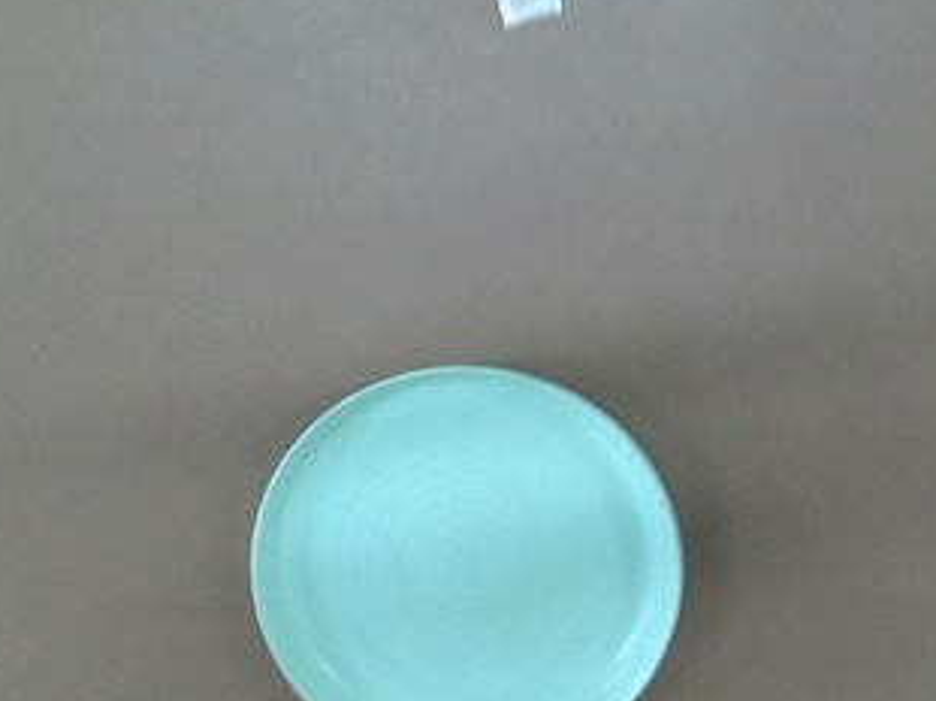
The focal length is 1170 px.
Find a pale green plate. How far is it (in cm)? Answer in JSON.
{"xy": [469, 536], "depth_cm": 51.6}
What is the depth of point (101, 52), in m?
0.471
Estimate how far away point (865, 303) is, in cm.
48.9
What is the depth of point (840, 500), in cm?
51.1
